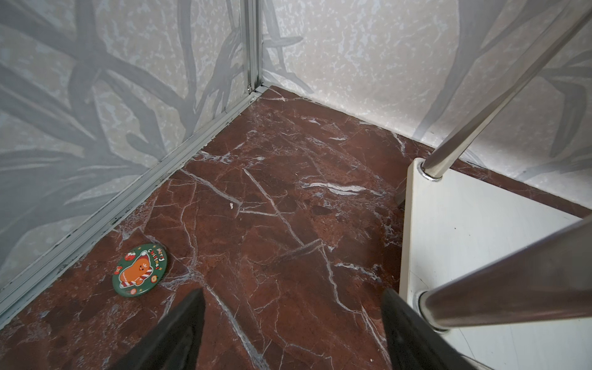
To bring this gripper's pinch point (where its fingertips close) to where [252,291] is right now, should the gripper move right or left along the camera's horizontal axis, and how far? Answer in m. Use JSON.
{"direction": "left", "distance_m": 0.044}

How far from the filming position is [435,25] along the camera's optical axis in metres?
0.326

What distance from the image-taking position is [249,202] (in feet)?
0.927

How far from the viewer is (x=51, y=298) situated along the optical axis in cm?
19.5

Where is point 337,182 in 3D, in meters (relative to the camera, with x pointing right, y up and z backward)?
(0.066, 0.002, -0.323)

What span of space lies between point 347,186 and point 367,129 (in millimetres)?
153

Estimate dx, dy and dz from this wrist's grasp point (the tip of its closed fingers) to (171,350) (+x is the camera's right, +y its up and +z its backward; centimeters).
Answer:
(-4.1, -0.2, 2.3)

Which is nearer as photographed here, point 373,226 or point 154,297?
point 154,297

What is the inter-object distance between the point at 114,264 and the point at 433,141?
551 mm

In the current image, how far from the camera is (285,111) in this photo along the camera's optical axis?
41.4 cm

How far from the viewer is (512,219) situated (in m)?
0.235

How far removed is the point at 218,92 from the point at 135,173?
21.4cm

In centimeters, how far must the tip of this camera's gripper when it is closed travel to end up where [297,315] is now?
13.9

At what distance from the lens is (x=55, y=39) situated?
20.2 cm

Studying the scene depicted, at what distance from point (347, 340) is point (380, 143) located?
0.306 meters

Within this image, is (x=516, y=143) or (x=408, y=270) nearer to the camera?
(x=408, y=270)

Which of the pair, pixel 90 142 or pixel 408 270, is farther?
pixel 90 142

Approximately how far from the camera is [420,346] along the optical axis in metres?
0.065

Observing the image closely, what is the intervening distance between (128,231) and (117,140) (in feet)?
0.428

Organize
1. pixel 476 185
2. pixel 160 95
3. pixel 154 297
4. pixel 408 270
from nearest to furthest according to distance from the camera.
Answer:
pixel 408 270 → pixel 154 297 → pixel 476 185 → pixel 160 95

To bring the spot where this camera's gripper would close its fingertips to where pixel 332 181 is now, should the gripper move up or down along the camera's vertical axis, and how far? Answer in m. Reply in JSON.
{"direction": "up", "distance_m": 0.055}

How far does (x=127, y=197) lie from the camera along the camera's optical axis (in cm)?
31.6

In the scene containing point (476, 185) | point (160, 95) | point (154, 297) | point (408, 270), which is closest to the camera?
point (408, 270)

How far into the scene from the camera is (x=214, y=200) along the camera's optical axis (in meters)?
0.277

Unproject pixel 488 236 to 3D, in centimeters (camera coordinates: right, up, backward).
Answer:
(20.3, -5.1, -21.7)

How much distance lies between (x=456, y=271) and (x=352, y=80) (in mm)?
364

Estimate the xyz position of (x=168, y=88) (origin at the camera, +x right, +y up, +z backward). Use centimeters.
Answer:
(-20.1, 14.2, -33.2)
